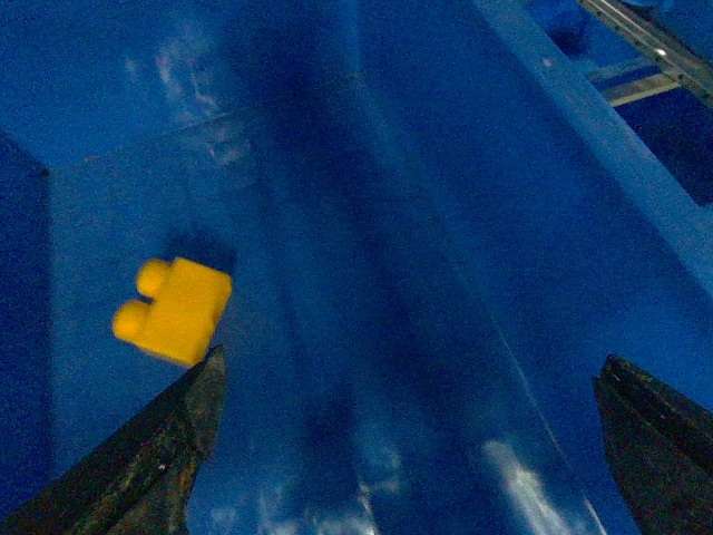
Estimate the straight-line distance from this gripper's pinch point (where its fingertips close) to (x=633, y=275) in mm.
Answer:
118

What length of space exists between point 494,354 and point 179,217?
0.874 feet

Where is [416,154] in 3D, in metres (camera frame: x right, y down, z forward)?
(0.039, -0.104, 0.379)

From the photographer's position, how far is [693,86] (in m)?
0.521

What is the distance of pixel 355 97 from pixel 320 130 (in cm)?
5.1

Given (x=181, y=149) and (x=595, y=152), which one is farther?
(x=181, y=149)

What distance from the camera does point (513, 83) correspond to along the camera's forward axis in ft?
0.693

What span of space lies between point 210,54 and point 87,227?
0.551ft

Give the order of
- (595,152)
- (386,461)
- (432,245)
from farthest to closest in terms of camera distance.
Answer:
(432,245) → (386,461) → (595,152)

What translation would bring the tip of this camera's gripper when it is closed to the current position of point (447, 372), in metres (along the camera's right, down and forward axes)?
(0.042, 0.039, 0.190)

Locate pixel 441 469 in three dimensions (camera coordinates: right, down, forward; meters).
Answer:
(0.043, 0.116, 0.270)

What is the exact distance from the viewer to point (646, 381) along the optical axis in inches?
3.44

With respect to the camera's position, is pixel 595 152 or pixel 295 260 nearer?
pixel 595 152

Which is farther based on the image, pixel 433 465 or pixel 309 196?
pixel 309 196

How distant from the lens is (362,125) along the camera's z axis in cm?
40.7

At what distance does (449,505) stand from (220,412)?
0.691 feet

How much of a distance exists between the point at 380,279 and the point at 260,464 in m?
0.151

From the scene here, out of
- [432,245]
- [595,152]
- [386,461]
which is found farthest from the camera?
[432,245]

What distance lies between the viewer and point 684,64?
53.7 cm

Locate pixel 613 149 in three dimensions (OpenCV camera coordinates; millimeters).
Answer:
(89, -47, 163)

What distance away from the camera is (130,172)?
1.208ft

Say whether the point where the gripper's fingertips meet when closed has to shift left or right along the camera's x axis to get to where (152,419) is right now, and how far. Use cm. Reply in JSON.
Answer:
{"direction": "left", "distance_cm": 4.6}

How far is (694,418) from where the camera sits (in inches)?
3.06

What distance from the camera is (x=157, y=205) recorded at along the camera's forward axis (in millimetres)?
364

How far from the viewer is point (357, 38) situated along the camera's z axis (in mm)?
377

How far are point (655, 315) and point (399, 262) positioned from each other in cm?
19.9

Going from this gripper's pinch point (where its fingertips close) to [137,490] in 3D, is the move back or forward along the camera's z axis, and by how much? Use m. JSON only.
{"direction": "back", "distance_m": 0.031}
